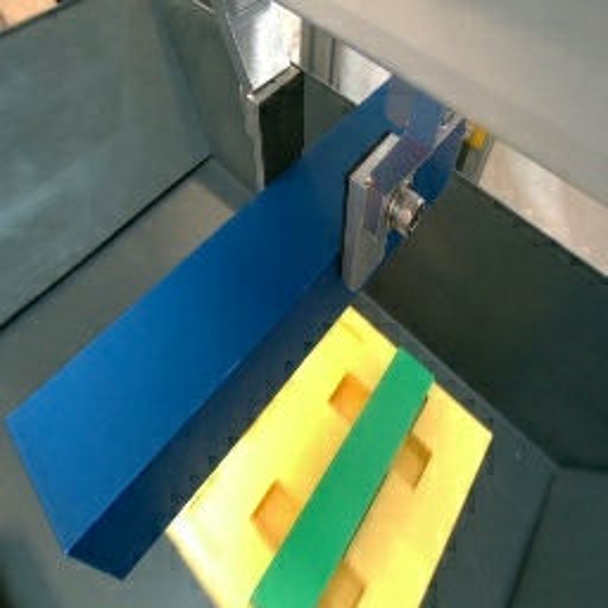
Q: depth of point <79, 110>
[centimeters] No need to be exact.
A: Around 47cm.
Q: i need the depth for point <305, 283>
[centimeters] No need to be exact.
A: Approximately 14cm.
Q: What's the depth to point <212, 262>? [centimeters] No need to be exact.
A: The depth is 14cm.
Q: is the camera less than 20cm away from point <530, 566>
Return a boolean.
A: false
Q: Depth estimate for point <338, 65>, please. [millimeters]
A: Somewhere near 498mm.
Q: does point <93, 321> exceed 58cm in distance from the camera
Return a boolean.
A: false
